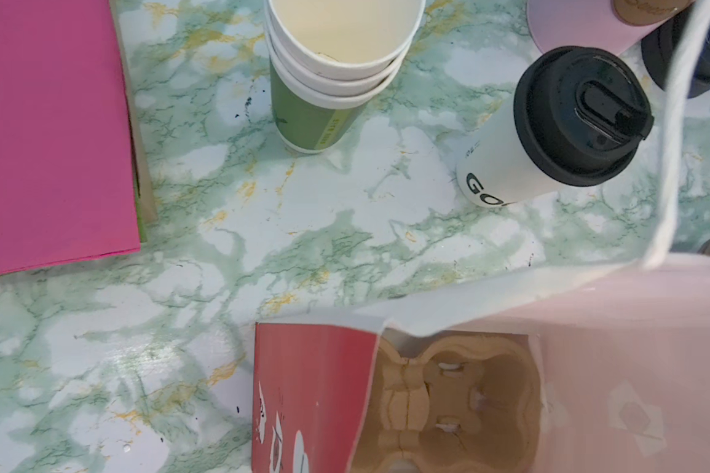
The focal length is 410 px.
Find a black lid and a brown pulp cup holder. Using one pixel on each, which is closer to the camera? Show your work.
Black lid: at (583, 110), depth: about 25.9 cm
Brown pulp cup holder: at (452, 417), depth: about 32.0 cm
Depths: 25.9 < 32.0
Closer to the camera: black lid
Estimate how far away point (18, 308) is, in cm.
31.5
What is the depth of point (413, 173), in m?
0.37
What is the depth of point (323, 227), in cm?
35.6
